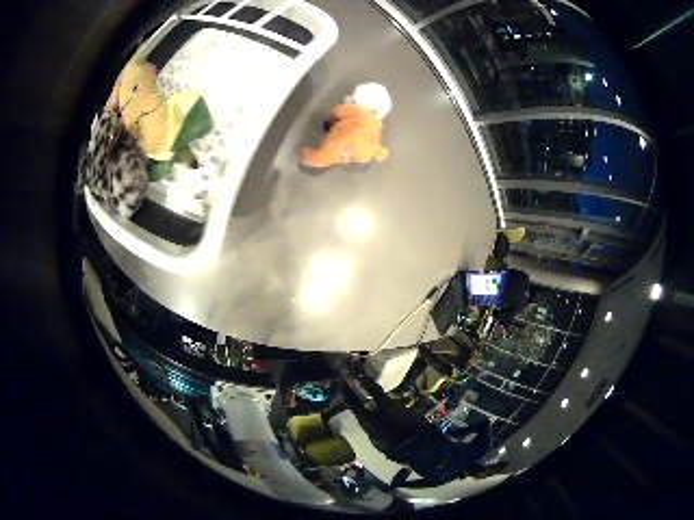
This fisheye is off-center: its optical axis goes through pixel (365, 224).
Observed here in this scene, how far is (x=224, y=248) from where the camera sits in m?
0.208

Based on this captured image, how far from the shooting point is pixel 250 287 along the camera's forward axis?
0.236m

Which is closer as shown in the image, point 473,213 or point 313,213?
point 313,213

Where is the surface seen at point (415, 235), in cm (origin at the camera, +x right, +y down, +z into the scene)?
(14.4, 5.3, 47.3)

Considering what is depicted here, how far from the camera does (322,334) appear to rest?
12.80 inches

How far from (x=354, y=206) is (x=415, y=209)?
0.666 feet

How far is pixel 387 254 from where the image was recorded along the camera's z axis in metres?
0.414

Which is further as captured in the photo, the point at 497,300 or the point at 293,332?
the point at 497,300

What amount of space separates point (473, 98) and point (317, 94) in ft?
6.946

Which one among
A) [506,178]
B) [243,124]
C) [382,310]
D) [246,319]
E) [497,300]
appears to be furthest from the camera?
[506,178]

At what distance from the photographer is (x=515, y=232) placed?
1.741 m

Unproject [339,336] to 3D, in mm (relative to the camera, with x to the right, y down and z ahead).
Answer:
(-71, 307, 353)

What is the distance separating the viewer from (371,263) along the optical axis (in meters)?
0.388

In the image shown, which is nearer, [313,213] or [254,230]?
[254,230]

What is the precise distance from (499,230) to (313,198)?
103.72 inches

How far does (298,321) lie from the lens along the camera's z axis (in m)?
0.291

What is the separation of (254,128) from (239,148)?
2.4 centimetres

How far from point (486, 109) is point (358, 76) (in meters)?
2.273

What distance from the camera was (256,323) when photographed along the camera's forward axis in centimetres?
24.1

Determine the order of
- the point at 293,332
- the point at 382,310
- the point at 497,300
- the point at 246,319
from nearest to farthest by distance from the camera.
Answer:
the point at 246,319 → the point at 293,332 → the point at 382,310 → the point at 497,300

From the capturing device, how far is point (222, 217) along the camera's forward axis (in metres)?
0.118

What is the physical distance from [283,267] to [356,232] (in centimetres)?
16.7

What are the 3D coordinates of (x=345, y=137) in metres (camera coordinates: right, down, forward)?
(-0.032, -0.120, 0.228)
